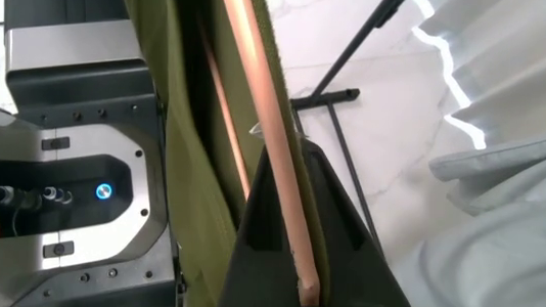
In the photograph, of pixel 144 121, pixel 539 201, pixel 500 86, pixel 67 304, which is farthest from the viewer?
pixel 500 86

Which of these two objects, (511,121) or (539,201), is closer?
(539,201)

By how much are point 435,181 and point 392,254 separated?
0.340 metres

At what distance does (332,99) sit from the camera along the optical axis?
121.9 centimetres

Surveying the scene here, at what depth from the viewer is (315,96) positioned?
3.743ft

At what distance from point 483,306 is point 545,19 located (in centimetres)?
97.2

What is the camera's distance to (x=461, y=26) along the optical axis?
130.8 centimetres

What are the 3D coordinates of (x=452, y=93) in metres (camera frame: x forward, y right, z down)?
(1.370, 0.740, -0.248)

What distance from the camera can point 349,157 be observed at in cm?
119.7

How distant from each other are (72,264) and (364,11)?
55.57 inches

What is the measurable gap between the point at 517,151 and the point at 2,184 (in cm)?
83.2

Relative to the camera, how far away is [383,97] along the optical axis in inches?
51.38

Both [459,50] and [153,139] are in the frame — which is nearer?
[153,139]

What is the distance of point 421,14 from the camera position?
1.435m

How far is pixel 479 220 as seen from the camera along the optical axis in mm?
625

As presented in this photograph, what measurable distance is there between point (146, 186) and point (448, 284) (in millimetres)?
584

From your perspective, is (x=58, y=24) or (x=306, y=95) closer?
(x=58, y=24)

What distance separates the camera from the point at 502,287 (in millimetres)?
514

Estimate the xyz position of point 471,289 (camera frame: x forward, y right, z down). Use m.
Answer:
(0.555, 0.335, 0.228)

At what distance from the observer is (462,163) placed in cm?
77.7

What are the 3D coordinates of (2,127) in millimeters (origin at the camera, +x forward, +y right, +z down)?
(303, -259, -25)

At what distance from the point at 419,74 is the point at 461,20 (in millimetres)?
244

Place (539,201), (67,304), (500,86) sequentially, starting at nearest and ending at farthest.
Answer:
(67,304) → (539,201) → (500,86)
